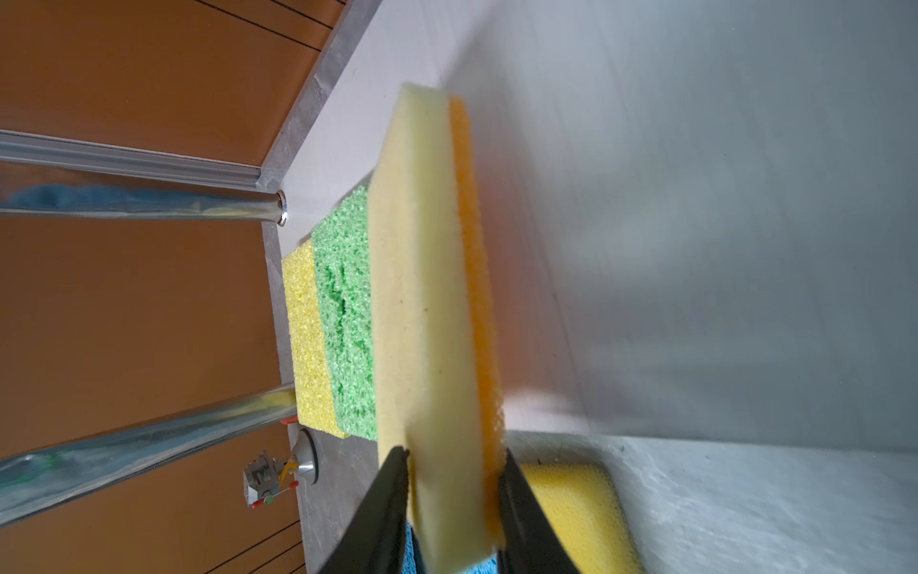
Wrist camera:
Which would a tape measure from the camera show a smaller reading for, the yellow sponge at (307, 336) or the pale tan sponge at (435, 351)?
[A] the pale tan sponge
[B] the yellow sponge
[A]
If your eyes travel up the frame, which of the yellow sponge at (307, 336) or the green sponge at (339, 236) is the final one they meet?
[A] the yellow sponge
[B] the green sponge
[B]
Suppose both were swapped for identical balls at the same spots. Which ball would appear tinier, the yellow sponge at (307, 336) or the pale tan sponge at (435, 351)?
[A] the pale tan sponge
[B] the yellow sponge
[B]
